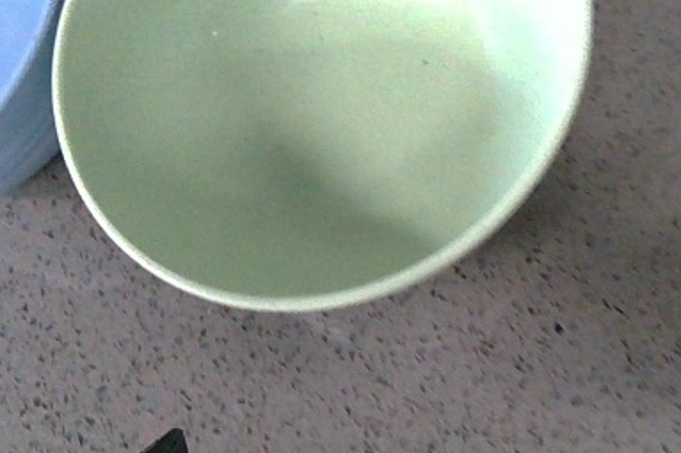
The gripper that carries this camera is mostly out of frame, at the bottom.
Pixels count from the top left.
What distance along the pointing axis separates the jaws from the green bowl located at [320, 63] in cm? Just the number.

15.5

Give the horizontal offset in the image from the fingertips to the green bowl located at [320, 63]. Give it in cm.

left 3.6

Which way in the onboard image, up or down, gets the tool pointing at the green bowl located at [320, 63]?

up

